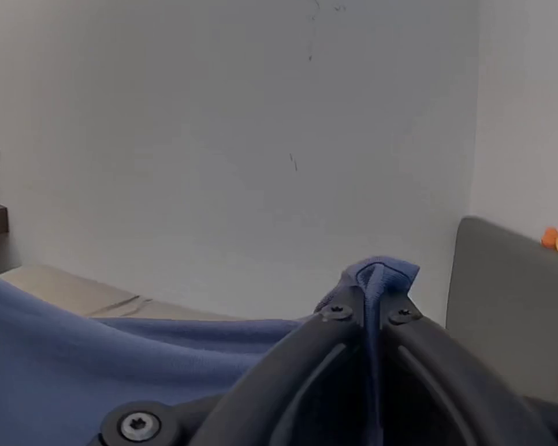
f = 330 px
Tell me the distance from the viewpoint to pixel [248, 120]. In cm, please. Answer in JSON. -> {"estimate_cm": 117.1}
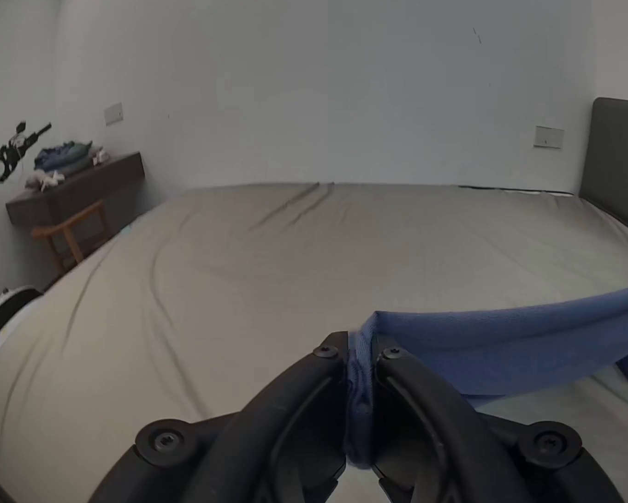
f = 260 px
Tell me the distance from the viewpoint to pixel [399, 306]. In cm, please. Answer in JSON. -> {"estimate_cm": 44.3}
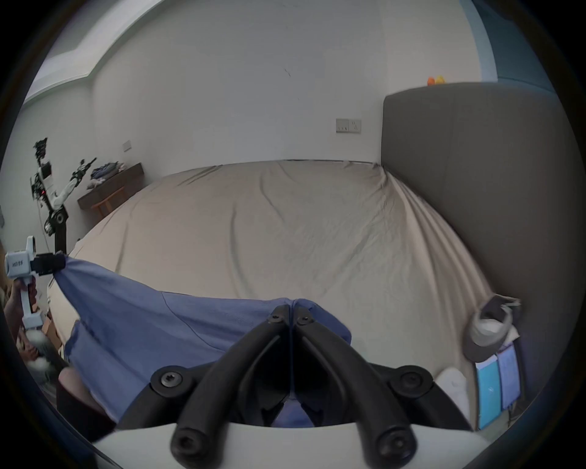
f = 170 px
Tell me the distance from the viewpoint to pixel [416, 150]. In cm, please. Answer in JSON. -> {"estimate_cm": 57.8}
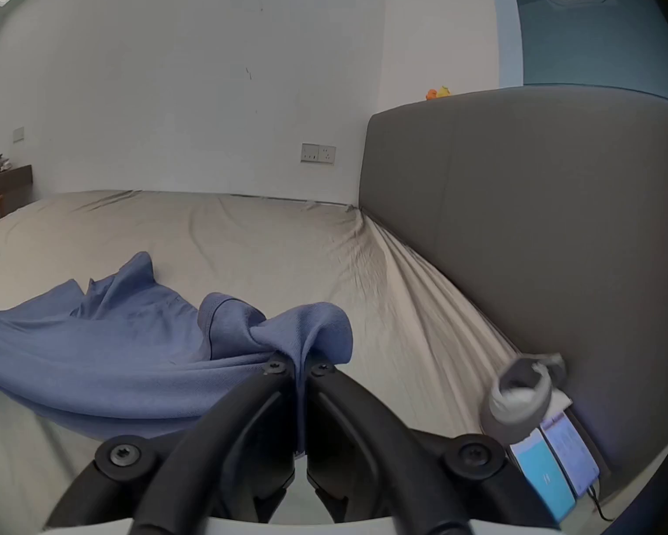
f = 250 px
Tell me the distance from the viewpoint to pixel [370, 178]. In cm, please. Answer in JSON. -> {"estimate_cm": 112.2}
